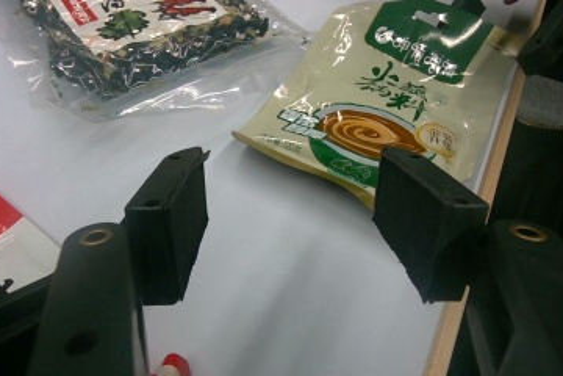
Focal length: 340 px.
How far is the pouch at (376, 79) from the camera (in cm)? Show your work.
True size ≈ 13.4 cm
Opposite edges: (312, 46), (491, 139)
Apparent size = √((491 − 312)² + (139 − 46)²) = 202 px
Distance = focal length × true size ÷ apparent size = 340 × 13.4 ÷ 202 = 22.6 cm
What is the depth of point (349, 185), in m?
0.17
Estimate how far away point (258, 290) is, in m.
0.15
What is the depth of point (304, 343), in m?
0.14
